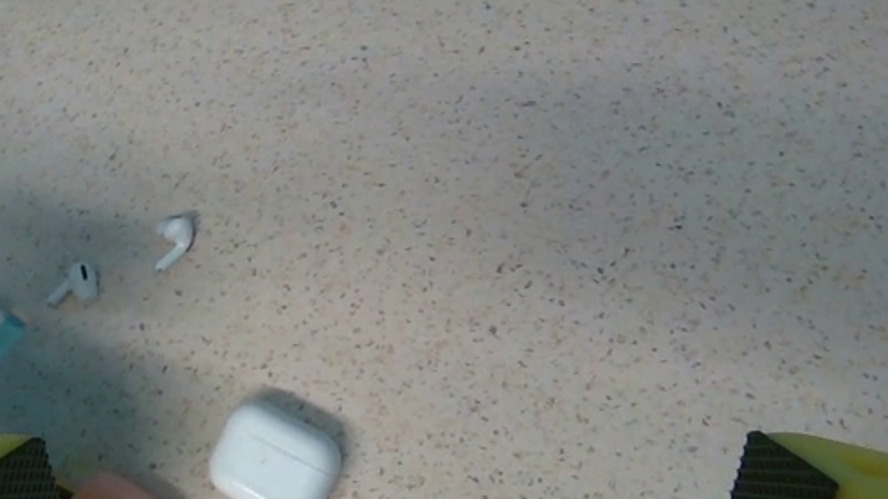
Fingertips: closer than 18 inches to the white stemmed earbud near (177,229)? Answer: Yes
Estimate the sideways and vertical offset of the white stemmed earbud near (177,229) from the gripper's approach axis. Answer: 4.6 inches to the left / 4.4 inches down
